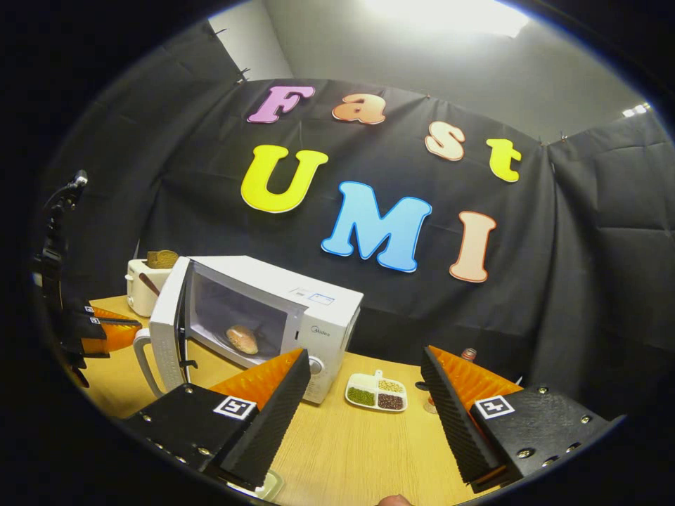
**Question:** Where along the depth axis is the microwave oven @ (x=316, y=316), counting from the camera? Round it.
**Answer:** about 34 cm

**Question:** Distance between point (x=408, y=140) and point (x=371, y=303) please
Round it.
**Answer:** about 75 cm

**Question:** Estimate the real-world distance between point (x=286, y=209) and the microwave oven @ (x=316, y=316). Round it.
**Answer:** about 58 cm

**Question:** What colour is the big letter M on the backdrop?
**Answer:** Light blue

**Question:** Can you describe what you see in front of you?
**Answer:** A white microwave with its door open sits on a wooden table beside a divided tray of beans or grains, with a toaster to the left and colourful letters spelling 'Fast UMI' on a black backdrop behind.

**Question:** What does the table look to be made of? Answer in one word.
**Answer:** Wood

